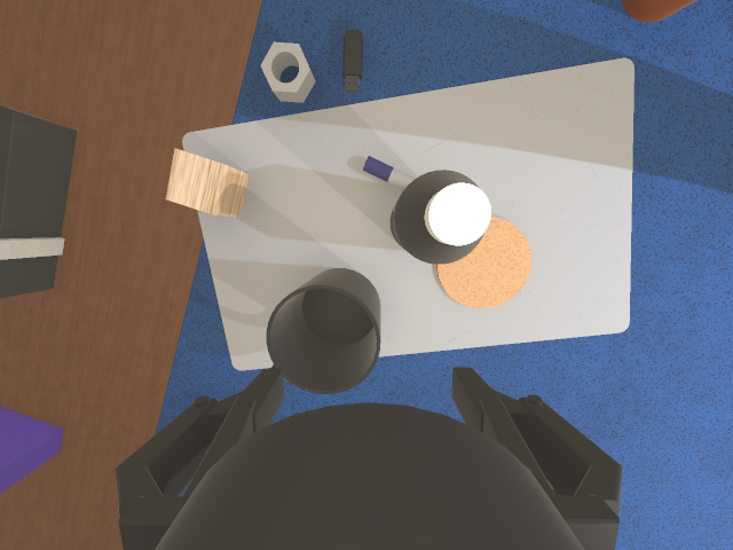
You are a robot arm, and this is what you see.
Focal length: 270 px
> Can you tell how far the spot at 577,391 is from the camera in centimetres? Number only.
29.4
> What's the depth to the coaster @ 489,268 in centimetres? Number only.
27.3
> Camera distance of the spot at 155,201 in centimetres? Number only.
123.6
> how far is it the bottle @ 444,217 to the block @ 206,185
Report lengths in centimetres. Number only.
20.9
